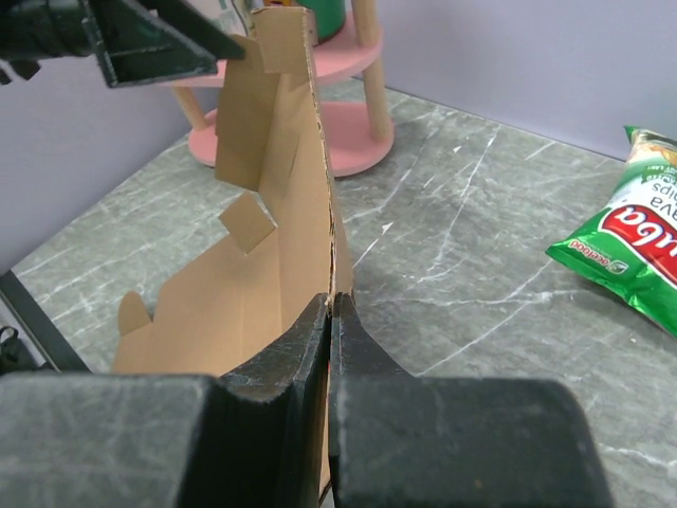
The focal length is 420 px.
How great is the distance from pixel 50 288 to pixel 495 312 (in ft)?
2.250

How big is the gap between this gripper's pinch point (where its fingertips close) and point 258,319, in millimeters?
300

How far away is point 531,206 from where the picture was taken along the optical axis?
59.6 centimetres

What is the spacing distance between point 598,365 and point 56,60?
89.3 cm

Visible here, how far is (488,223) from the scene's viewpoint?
593 millimetres

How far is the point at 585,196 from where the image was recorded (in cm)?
59.1

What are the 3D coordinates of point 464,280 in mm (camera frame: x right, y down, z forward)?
(155, 38, 545)

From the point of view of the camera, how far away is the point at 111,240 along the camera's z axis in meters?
0.710

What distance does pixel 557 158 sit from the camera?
2.111 ft

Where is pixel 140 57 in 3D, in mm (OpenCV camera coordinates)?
(-165, -155, 329)

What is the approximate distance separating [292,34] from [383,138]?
1.134 ft

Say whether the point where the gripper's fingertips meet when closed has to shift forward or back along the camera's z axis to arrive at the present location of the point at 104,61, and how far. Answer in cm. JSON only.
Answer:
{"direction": "forward", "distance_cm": 17.1}

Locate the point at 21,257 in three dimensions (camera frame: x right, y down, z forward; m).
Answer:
(-0.593, 0.011, 0.750)

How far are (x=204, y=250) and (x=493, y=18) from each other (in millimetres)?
561

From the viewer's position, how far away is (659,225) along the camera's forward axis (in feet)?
1.417

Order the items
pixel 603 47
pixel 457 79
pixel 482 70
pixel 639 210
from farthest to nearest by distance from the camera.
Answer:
pixel 457 79, pixel 482 70, pixel 603 47, pixel 639 210

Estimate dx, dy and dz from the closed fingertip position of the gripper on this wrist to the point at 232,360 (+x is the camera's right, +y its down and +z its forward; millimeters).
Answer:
(-109, 90, 266)

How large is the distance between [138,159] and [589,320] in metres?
0.839

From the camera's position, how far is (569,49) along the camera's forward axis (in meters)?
0.566

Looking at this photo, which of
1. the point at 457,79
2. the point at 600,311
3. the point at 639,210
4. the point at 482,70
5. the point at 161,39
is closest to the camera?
the point at 161,39

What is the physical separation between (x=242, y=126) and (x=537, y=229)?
411mm

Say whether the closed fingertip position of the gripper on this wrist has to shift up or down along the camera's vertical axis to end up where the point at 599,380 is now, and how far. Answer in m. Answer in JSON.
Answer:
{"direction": "down", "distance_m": 0.121}

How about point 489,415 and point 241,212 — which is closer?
point 489,415

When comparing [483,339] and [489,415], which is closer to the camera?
[489,415]

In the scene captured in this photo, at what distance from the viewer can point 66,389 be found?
0.111ft

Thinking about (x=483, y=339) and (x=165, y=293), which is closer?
(x=483, y=339)

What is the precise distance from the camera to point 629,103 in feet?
1.851
